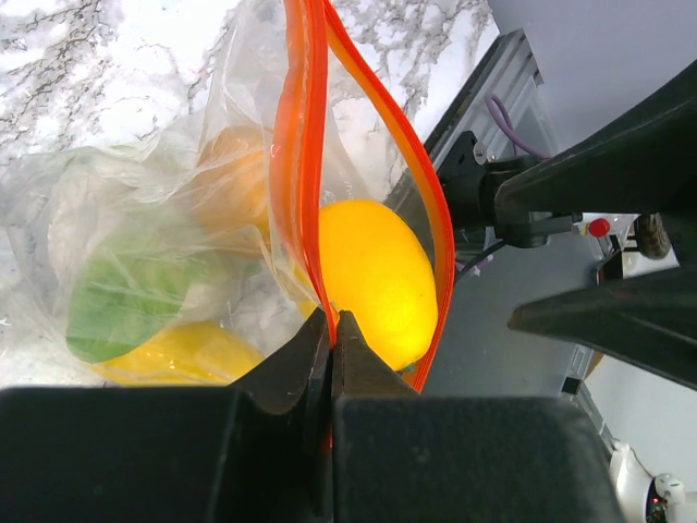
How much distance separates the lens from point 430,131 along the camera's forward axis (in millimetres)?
498

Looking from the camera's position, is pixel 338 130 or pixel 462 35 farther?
pixel 462 35

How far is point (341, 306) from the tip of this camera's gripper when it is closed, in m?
0.024

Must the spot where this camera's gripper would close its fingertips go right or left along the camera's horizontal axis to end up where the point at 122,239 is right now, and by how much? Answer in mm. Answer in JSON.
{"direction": "left", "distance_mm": 130}

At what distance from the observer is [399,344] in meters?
0.177

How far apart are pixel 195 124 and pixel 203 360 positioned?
175 mm

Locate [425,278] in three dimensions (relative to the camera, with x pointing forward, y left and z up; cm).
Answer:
(18.7, -3.2, -0.5)

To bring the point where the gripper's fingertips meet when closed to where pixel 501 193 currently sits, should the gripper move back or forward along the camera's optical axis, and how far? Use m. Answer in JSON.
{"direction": "forward", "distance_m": 0.047}

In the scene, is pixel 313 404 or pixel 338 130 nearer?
pixel 313 404

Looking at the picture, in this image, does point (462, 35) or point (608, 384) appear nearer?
point (462, 35)

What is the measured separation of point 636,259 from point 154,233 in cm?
101.9

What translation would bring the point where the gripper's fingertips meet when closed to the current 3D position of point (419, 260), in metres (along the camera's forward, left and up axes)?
(0.039, -0.036, 0.021)

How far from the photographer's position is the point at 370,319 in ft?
0.566

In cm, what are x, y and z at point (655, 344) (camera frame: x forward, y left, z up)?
(15.1, -10.9, -2.8)

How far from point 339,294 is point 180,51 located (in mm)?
247

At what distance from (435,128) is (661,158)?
1.170 ft

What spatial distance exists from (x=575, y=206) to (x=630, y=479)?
86.1cm

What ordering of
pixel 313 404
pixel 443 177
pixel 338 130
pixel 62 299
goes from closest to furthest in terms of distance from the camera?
pixel 313 404
pixel 62 299
pixel 338 130
pixel 443 177

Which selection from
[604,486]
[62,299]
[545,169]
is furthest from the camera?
[62,299]

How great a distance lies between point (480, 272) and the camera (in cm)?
57.4

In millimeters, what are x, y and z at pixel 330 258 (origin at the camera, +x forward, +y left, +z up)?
(177, 9, 3)

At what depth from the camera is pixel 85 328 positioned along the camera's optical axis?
221 mm

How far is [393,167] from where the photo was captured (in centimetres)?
46.0

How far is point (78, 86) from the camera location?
0.881 feet

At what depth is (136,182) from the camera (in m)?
0.286

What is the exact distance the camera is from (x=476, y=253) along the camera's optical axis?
1.770ft
